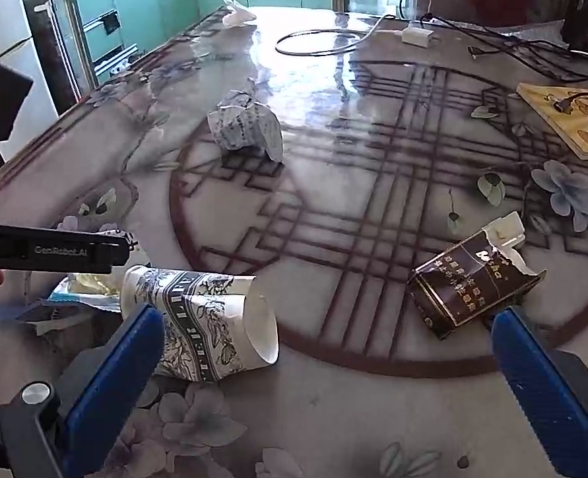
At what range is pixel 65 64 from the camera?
1550mm

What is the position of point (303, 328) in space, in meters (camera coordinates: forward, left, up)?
(0.246, -0.005, -0.055)

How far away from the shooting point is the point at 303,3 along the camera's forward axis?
2455 mm

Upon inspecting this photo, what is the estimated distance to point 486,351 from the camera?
0.220 m

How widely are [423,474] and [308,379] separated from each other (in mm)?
84

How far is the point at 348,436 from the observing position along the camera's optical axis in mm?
197

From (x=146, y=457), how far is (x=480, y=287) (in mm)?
214

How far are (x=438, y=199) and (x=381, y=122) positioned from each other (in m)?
0.126

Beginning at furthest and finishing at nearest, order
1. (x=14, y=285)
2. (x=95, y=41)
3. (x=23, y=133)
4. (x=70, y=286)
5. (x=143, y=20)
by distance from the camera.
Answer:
1. (x=143, y=20)
2. (x=95, y=41)
3. (x=23, y=133)
4. (x=14, y=285)
5. (x=70, y=286)

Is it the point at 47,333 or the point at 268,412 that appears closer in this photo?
the point at 268,412

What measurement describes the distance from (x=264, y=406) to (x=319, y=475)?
50 millimetres

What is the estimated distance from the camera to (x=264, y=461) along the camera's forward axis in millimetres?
191

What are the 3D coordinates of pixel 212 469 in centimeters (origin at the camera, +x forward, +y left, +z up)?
(18.9, 4.5, -12.3)

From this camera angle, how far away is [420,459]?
183mm

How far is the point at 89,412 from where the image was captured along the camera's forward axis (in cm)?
7.2

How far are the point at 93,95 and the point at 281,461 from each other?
53.0 cm

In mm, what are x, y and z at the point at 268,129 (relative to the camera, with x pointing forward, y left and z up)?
(350, 23, 97)

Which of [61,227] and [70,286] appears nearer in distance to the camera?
[70,286]

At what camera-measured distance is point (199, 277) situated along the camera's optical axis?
21.9 centimetres

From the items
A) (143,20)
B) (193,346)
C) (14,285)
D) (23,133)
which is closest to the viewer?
(193,346)

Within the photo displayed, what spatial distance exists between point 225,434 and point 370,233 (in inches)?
6.82

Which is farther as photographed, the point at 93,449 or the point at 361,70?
the point at 361,70

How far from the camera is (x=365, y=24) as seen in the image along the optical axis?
0.623m
